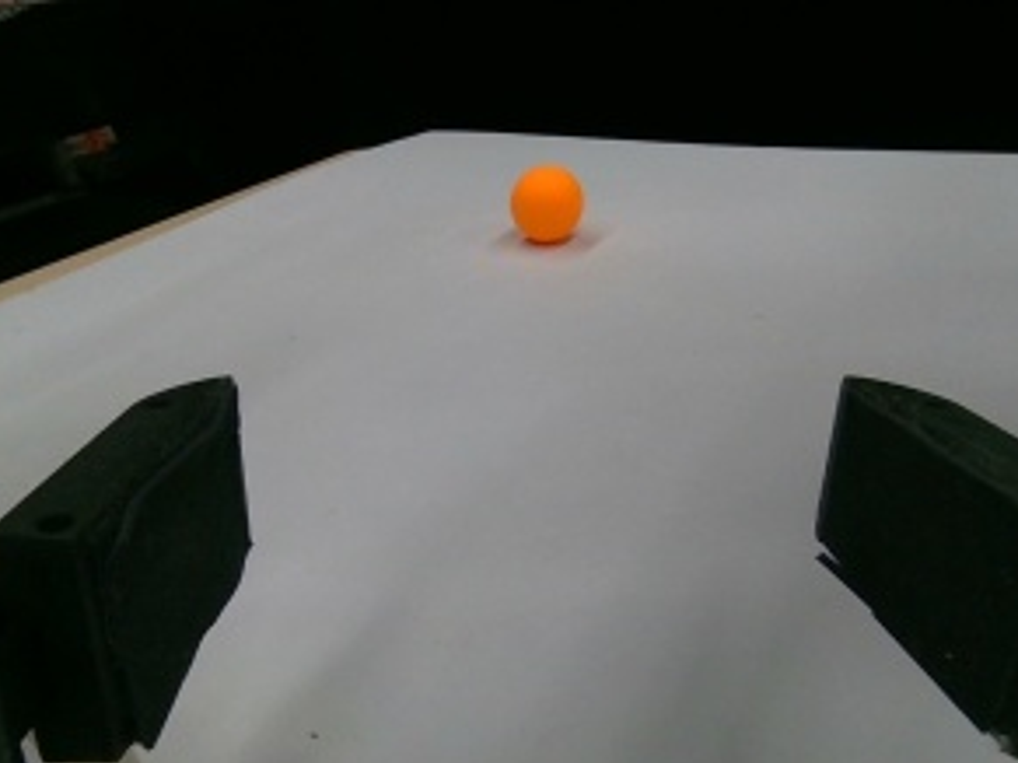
<question>Determine the physical width of the orange ping-pong ball. Use millimetres.</question>
<answer>The real-world width of the orange ping-pong ball is close to 37 mm.</answer>
<question>How far is the orange ping-pong ball from where the picture was taken in millimetres?</question>
<answer>The distance from the camera to the orange ping-pong ball comes out to 401 mm.</answer>
